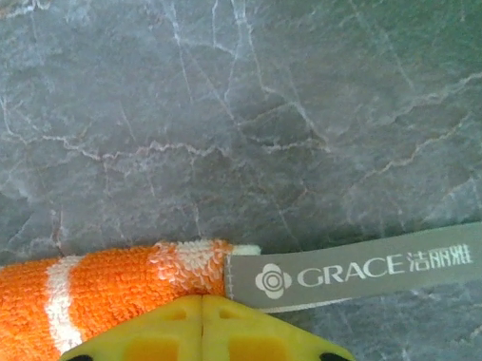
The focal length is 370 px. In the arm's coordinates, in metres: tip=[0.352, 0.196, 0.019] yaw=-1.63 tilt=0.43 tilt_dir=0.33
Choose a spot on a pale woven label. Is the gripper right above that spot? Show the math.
Pale woven label: pixel (272, 283)
Where the gripper would land: (206, 309)
Gap right in the image ≈ 0.016 m
Gap up in the image ≈ 0.009 m
Image right, in the arm's axes = (cos(yaw), sin(yaw)) = (cos(-1.63), sin(-1.63)) = (-0.059, -0.998)
Image up, in the arm's axes = (-sin(yaw), cos(yaw)) = (0.998, -0.059)
Move = gap right * image right + gap up * image up = 0.016 * (-0.059, -0.998) + 0.009 * (0.998, -0.059) = (0.008, -0.016) m
New position = tip + move = (0.352, 0.196) + (0.008, -0.016) = (0.360, 0.180) m
Length of the move = sqrt(0.008^2 + (-0.016)^2) = 0.018 m
Lined up (within 0.02 m)? 0.018 < 0.02, so yes
